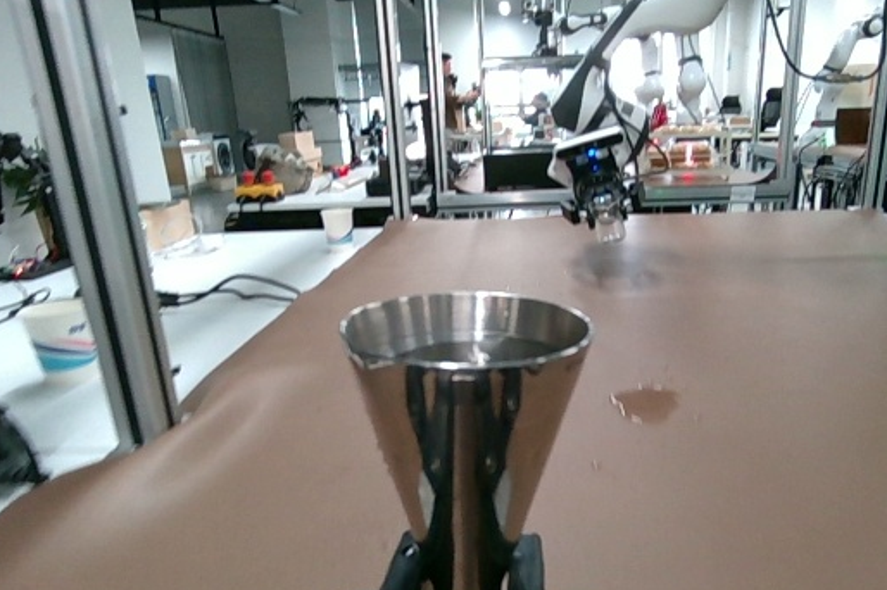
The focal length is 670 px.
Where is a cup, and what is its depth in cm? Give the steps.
Pixel: (59, 330)
Edge pixels: (49, 302), (74, 383)
Size in pixels = sqrt((74 - 49)**2 + (383 - 302)**2) = 85 px
Actual size ~ 9.4 cm
Depth = focal length * actual size / size in pixels = 670 * 9.4 / 85 = 74.1 cm
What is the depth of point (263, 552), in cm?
42.7
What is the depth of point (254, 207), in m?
2.269
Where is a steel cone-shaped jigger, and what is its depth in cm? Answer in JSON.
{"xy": [465, 373], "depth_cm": 10.3}
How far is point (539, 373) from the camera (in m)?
0.106
